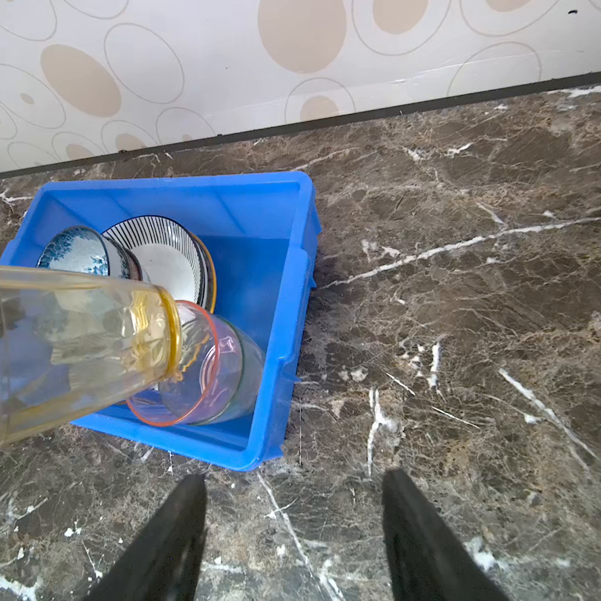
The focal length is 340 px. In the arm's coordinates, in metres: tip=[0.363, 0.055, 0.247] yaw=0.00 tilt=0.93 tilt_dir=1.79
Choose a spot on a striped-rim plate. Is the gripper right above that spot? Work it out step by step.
Striped-rim plate: pixel (174, 260)
Going straight down, the gripper lands at: (365, 469)
Error right in the picture: about -0.199 m
Error up in the picture: about 0.211 m
Picture right, in the arm's axes = (cos(yaw), sin(yaw)) = (cos(0.00), sin(0.00)) = (1.000, 0.000)
Picture up, in the arm's axes = (-sin(yaw), cos(yaw)) = (0.000, 1.000)
Move = error right * picture right + error up * picture up = -0.199 * (1.000, 0.000) + 0.211 * (0.000, 1.000) = (-0.199, 0.211) m
Target = tip + move = (0.363, 0.055) + (-0.199, 0.211) = (0.164, 0.266) m
Length of the move = sqrt((-0.199)^2 + 0.211^2) = 0.290 m
Lined up (within 0.02 m)? 0.290 >= 0.02, so no
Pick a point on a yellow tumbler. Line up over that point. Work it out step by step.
Yellow tumbler: pixel (73, 348)
Going straight down, the gripper lands at: (365, 469)
Error right in the picture: about -0.111 m
Error up in the picture: about 0.053 m
Picture right, in the arm's axes = (cos(yaw), sin(yaw)) = (cos(0.00), sin(0.00)) = (1.000, 0.000)
Picture up, in the arm's axes = (-sin(yaw), cos(yaw)) = (0.000, 1.000)
Move = error right * picture right + error up * picture up = -0.111 * (1.000, 0.000) + 0.053 * (0.000, 1.000) = (-0.111, 0.053) m
Target = tip + move = (0.363, 0.055) + (-0.111, 0.053) = (0.252, 0.108) m
Length of the move = sqrt((-0.111)^2 + 0.053^2) = 0.123 m
Lined up before moving (within 0.02 m)? 0.123 >= 0.02, so no
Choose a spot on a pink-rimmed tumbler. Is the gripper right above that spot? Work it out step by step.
Pink-rimmed tumbler: pixel (198, 374)
Going straight down, the gripper lands at: (365, 469)
Error right in the picture: about -0.091 m
Error up in the picture: about 0.056 m
Picture right, in the arm's axes = (cos(yaw), sin(yaw)) = (cos(0.00), sin(0.00)) = (1.000, 0.000)
Picture up, in the arm's axes = (-sin(yaw), cos(yaw)) = (0.000, 1.000)
Move = error right * picture right + error up * picture up = -0.091 * (1.000, 0.000) + 0.056 * (0.000, 1.000) = (-0.091, 0.056) m
Target = tip + move = (0.363, 0.055) + (-0.091, 0.056) = (0.272, 0.111) m
Length of the move = sqrt((-0.091)^2 + 0.056^2) = 0.107 m
Lined up (within 0.02 m)? 0.107 >= 0.02, so no
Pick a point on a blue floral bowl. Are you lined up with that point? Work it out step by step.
Blue floral bowl: pixel (73, 252)
Going straight down, the gripper lands at: (365, 469)
Error right in the picture: about -0.274 m
Error up in the picture: about 0.195 m
Picture right, in the arm's axes = (cos(yaw), sin(yaw)) = (cos(0.00), sin(0.00)) = (1.000, 0.000)
Picture up, in the arm's axes = (-sin(yaw), cos(yaw)) = (0.000, 1.000)
Move = error right * picture right + error up * picture up = -0.274 * (1.000, 0.000) + 0.195 * (0.000, 1.000) = (-0.274, 0.195) m
Target = tip + move = (0.363, 0.055) + (-0.274, 0.195) = (0.089, 0.250) m
Length of the move = sqrt((-0.274)^2 + 0.195^2) = 0.336 m
Lined up (within 0.02 m)? 0.336 >= 0.02, so no
